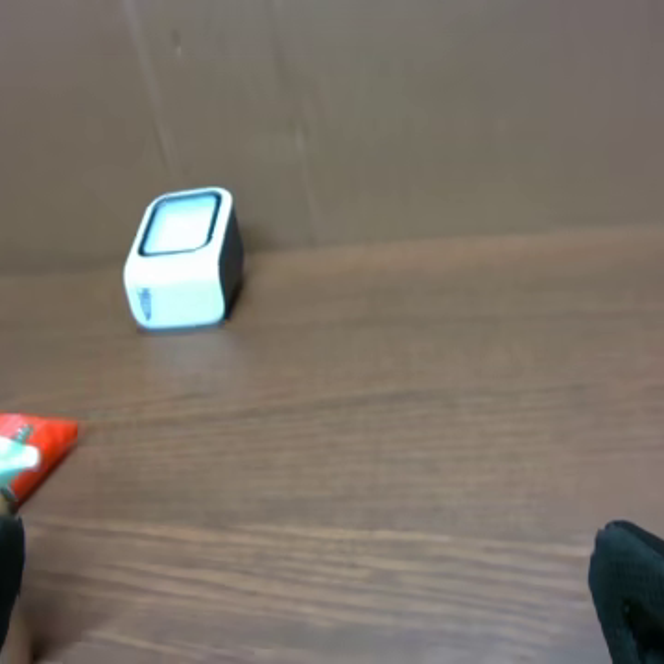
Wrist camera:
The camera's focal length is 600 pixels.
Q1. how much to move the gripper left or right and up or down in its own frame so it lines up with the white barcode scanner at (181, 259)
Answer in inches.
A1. left: 4.4, down: 3.5

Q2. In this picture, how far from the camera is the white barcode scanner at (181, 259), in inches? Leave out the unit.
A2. 20.4

